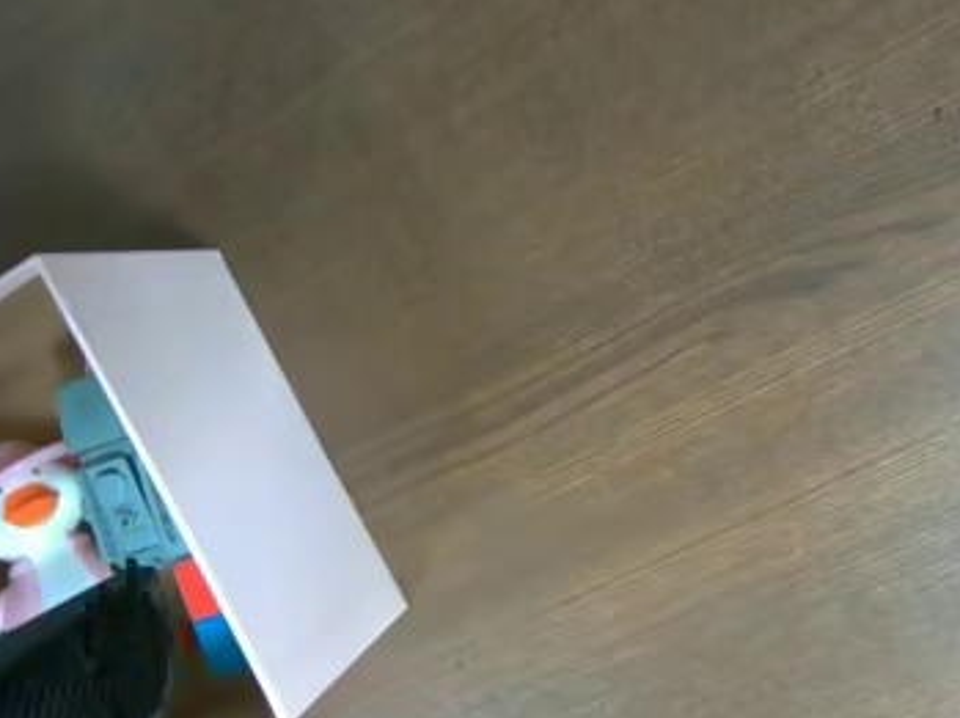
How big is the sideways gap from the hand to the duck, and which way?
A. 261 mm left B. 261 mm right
A
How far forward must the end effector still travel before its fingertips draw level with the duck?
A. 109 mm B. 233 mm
B
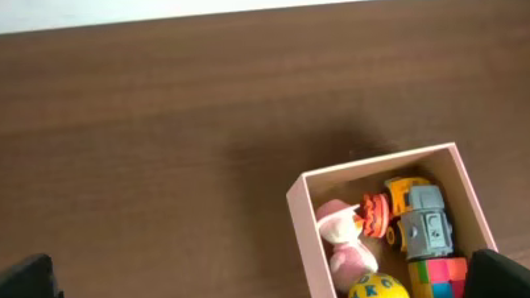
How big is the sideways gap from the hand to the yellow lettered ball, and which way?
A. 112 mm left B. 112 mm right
B
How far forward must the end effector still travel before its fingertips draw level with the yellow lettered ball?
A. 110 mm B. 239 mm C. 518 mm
B
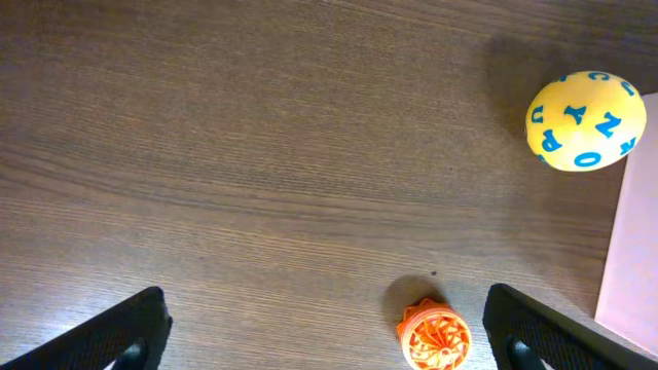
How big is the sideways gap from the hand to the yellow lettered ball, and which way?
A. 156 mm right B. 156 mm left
A
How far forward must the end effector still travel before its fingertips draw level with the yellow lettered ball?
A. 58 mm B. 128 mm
B
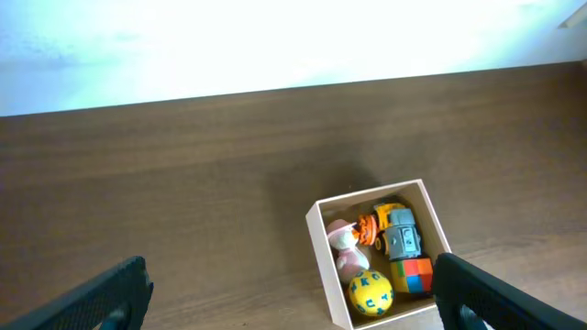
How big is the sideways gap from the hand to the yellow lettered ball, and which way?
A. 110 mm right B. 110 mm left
A
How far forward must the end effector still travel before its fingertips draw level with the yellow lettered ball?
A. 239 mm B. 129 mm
A
